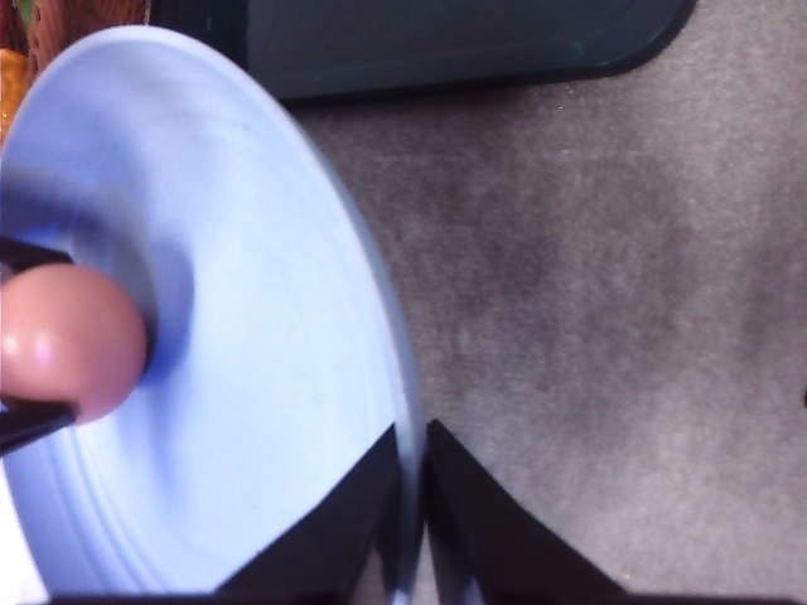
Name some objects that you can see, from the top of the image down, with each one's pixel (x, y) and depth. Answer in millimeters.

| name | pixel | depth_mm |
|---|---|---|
| black plastic tray | [298, 49] | 245 |
| orange object | [13, 64] | 313 |
| red ball | [72, 334] | 170 |

